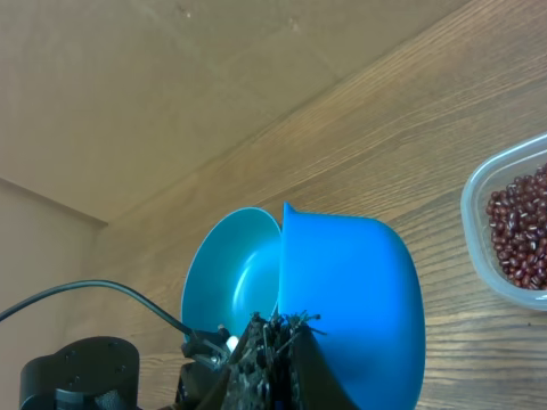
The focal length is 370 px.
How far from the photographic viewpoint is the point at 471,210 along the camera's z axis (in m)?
0.267

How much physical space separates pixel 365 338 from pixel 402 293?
18mm

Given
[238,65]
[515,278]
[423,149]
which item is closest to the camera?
[515,278]

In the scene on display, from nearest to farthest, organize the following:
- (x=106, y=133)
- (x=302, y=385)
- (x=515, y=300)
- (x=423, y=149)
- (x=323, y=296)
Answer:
(x=302, y=385)
(x=323, y=296)
(x=515, y=300)
(x=423, y=149)
(x=106, y=133)

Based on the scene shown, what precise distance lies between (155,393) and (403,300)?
0.580 m

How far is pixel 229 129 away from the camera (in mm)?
683

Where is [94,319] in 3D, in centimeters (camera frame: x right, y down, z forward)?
(-41.1, 26.3, 86.1)

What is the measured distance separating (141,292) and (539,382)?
66.8 centimetres

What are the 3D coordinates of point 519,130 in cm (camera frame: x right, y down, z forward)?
(23.1, -7.0, 33.7)

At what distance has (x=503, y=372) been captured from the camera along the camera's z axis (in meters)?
0.271

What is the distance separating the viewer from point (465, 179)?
356 millimetres

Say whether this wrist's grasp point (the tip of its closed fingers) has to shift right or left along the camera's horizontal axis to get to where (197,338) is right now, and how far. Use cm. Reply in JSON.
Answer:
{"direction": "left", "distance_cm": 6.2}

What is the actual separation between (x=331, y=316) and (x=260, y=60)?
515 mm

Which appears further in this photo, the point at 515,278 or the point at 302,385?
the point at 515,278

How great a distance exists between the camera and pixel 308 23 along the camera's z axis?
495 mm

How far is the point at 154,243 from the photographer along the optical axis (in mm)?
795

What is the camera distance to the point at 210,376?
290 mm

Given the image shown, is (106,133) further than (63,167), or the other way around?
(63,167)

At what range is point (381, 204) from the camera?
41.7 cm

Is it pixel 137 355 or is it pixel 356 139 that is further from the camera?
pixel 356 139

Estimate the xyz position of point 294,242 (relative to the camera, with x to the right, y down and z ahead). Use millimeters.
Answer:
(7, 12, 118)

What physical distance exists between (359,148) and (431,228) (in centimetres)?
15.8

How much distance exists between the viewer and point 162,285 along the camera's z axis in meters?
0.695

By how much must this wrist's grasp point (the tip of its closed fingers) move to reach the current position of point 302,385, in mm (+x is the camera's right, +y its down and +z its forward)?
(1, -5, -34)

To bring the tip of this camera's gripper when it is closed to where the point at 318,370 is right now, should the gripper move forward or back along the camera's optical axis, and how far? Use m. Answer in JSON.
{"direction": "back", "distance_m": 0.030}

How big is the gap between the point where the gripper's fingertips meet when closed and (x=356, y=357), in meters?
0.020

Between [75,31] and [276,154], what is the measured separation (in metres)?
0.339
